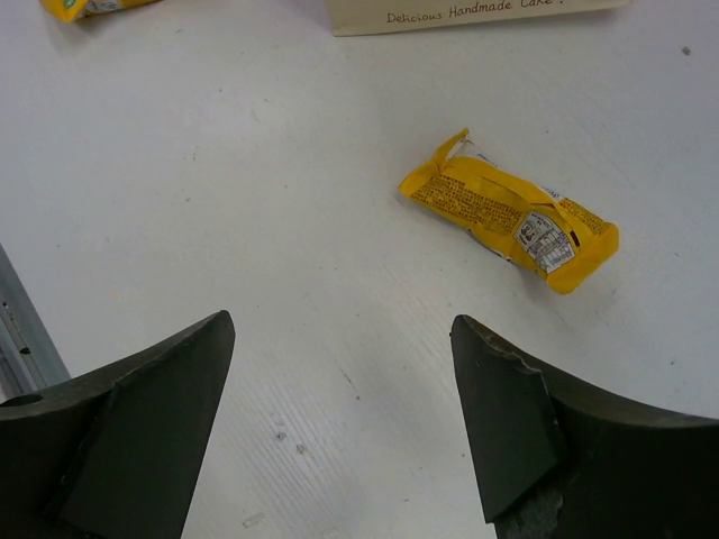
Input: Can you tell how far the point at (335, 119) is from the camera? Round it.
Output: Approximately 32 centimeters
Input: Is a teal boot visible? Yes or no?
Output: No
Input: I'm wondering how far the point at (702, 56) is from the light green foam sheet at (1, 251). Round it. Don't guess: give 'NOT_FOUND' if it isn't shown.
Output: NOT_FOUND
Input: Calculate the distance from the crumpled yellow packet at (506, 213) to the point at (170, 58). Round it. Don't guess: give 'NOT_FOUND' if it isn't shown.
Output: Approximately 28 centimeters
Input: Estimate the camera's range to the point at (306, 215). Round it.
Output: Approximately 31 centimeters
